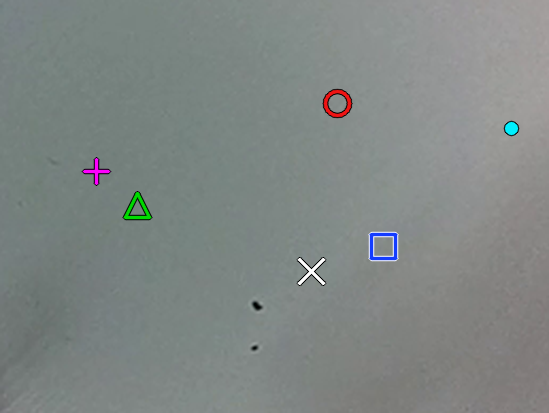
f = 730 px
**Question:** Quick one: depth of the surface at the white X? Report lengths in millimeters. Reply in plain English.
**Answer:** I'd say 299 mm.

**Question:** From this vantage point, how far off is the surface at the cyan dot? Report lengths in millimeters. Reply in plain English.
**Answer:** The depth is 312 mm.

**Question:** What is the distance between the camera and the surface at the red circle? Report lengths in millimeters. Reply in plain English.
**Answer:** Somewhere near 320 mm.

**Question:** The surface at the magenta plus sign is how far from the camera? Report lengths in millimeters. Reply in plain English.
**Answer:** Estimated at 317 mm.

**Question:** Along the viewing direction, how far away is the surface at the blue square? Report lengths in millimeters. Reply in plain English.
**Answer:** It's 300 mm away.

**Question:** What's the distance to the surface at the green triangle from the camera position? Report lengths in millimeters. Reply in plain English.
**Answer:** Its depth is about 311 mm.

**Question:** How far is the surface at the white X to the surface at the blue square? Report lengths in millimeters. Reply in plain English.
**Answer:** Close to 32 mm.

